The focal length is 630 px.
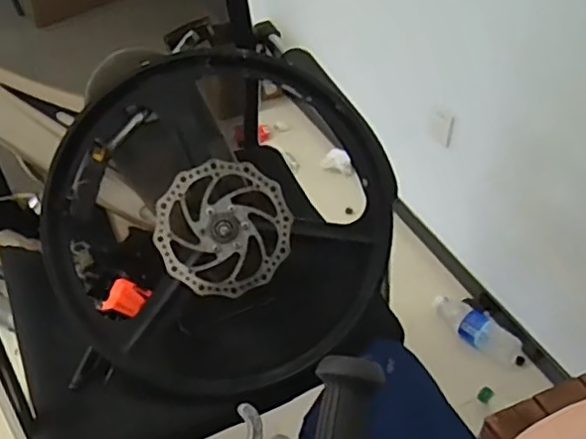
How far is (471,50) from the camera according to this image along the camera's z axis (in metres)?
1.213

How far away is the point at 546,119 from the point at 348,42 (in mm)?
681

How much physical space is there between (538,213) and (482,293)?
317mm

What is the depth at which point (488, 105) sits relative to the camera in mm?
1219

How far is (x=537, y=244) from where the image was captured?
121.6cm

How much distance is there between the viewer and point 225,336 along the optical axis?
846 millimetres

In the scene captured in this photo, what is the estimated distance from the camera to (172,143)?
0.752m

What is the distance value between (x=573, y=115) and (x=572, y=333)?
0.455m

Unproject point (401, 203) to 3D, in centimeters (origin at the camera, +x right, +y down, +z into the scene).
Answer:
(27.7, -4.2, 159.7)

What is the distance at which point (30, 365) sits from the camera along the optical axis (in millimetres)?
811

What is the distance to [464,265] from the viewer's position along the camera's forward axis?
147.1cm

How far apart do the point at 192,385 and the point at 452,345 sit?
2.621ft

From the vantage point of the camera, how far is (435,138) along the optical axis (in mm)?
1419

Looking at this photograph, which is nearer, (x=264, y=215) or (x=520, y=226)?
(x=264, y=215)

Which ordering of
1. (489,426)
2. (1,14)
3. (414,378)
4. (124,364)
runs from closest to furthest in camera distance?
(414,378), (124,364), (489,426), (1,14)

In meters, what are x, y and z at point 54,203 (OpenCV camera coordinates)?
(-0.277, -0.019, 0.727)

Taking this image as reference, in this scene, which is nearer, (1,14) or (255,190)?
(255,190)

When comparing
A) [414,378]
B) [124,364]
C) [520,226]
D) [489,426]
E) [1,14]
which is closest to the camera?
[414,378]

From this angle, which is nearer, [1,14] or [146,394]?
[146,394]

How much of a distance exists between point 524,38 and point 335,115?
490mm

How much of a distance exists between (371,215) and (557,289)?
61.8 centimetres

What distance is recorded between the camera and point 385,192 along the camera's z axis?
0.775 meters

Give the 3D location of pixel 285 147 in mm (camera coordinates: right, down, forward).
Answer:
(-23, -227, 1974)
